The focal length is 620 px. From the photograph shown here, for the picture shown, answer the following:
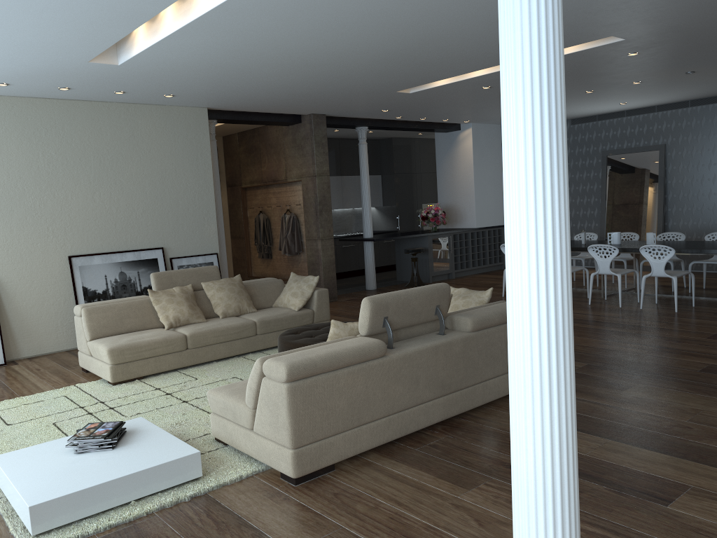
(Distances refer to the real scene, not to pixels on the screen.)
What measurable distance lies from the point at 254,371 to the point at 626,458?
7.22 ft

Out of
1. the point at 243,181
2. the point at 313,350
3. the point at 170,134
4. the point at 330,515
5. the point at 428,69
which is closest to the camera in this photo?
the point at 330,515

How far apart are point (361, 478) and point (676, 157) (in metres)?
9.95

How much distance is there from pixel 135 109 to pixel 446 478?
6.43 metres

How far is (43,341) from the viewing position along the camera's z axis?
7.34 m

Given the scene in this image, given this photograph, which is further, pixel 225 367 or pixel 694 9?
pixel 225 367

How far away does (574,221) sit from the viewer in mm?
12717

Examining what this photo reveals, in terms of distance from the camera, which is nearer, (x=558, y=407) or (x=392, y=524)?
(x=558, y=407)

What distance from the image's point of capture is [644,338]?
6.36m

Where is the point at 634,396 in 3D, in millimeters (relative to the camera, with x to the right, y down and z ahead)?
(2044, 948, 4607)

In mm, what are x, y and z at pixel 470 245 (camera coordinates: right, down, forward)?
(2239, -467, 12368)

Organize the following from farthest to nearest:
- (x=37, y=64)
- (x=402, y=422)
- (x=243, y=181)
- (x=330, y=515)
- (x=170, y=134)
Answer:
(x=243, y=181)
(x=170, y=134)
(x=37, y=64)
(x=402, y=422)
(x=330, y=515)

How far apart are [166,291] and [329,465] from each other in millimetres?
3674

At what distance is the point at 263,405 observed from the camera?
359cm

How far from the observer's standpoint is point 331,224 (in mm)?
10027

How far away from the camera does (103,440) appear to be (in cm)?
367

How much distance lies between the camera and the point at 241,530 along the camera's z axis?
3.02m

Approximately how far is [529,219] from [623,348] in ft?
16.4

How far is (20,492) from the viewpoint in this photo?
10.4 ft

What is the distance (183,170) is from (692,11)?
612 centimetres

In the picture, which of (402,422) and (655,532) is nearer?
(655,532)

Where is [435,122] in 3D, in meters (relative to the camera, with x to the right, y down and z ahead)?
(1.47, -2.81, 11.91)

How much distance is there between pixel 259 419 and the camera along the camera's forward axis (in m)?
3.65
